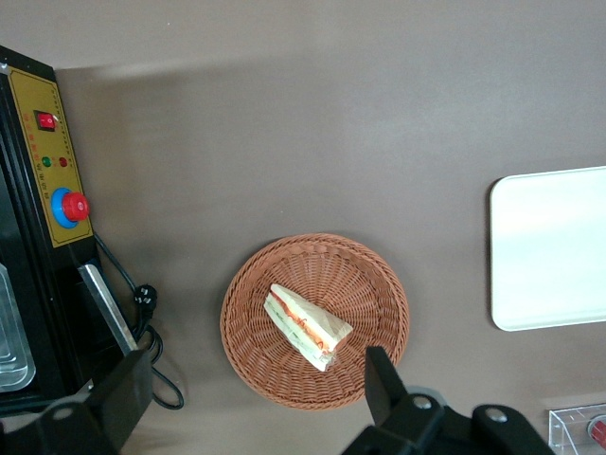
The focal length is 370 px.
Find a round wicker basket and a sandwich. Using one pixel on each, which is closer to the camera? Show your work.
Round wicker basket: at (379, 294), depth ≈ 59.4 cm
Sandwich: at (305, 325), depth ≈ 52.8 cm
Comparison: 52.8 < 59.4
Answer: sandwich
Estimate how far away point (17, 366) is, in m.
0.50
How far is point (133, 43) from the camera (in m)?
0.54
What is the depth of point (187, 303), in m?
0.61
